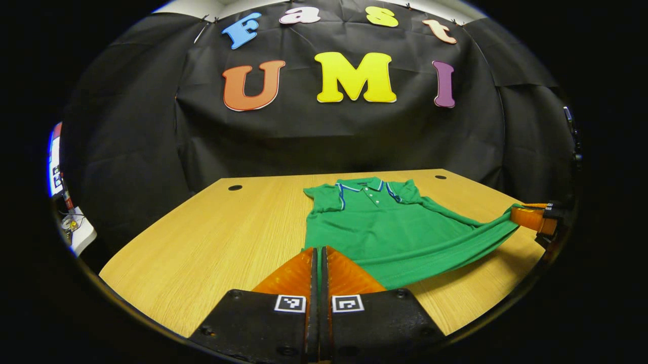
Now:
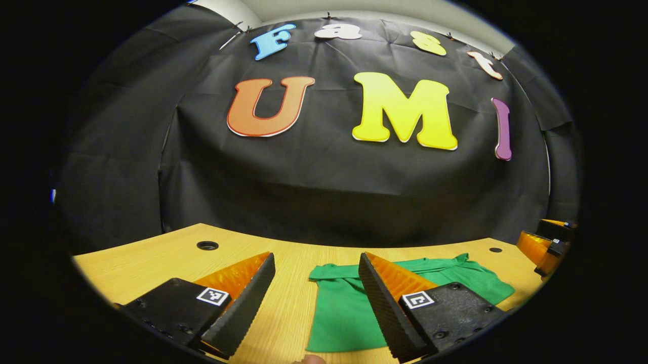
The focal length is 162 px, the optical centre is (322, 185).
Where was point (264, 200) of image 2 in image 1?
[264, 151]
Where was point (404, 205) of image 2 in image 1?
[358, 143]
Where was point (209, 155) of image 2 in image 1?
[216, 129]
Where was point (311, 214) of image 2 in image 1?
[296, 154]
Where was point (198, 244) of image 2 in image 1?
[229, 188]
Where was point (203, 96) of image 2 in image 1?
[197, 86]
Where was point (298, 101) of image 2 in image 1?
[275, 80]
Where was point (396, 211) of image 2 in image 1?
[352, 147]
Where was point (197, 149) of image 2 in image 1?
[205, 127]
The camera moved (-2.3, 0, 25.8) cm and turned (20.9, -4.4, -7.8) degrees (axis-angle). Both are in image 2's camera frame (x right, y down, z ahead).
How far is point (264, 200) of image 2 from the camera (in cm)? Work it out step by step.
Match in image 1: (264, 151)
Lens distortion: too large to triangulate
Estimated depth ≈ 46.5 cm
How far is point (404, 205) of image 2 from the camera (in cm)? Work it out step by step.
Match in image 1: (358, 143)
Lens distortion: too large to triangulate
Estimated depth ≈ 43.9 cm
